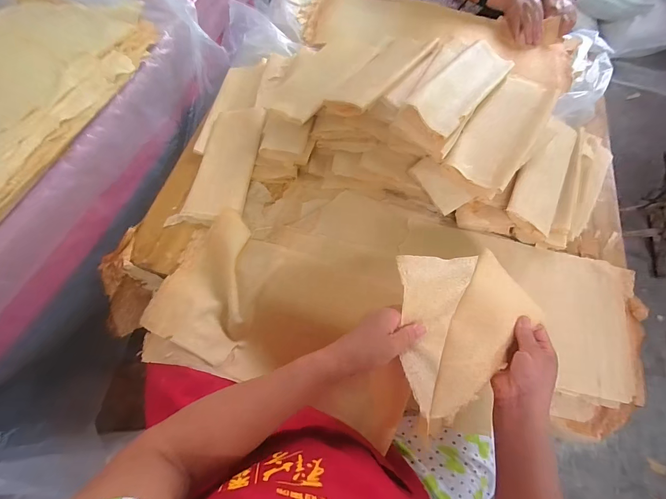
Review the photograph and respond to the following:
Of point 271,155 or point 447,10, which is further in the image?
point 447,10

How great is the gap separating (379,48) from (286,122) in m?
0.28

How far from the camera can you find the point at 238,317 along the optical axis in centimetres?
56.8

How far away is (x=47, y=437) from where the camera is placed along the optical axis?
2.146 feet

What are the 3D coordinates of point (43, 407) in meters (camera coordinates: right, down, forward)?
(-0.580, 0.318, 0.638)

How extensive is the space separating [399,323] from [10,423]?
73.6 centimetres

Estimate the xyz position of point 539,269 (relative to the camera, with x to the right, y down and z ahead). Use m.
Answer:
(0.414, 0.041, 0.638)

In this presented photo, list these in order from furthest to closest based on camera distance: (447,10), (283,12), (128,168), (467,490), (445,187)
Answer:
(447,10) → (283,12) → (128,168) → (445,187) → (467,490)

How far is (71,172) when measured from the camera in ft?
1.84

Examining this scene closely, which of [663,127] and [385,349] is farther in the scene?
[663,127]

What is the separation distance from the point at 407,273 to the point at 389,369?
0.473ft

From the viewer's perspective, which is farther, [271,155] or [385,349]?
[271,155]

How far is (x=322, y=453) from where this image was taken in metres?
0.35

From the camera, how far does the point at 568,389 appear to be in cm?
55.5

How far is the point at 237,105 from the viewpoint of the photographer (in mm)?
748

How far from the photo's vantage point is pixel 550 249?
2.193ft

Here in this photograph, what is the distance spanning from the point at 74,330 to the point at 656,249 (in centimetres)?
185.3

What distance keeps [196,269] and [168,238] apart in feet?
0.34

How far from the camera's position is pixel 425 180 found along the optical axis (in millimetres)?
605

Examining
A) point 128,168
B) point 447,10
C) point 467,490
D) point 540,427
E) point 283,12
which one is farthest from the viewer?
point 447,10

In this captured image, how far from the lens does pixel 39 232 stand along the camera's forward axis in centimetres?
53.1

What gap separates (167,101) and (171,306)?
0.50 metres

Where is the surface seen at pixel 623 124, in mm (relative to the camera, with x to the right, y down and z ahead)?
(1552, -668, 1700)
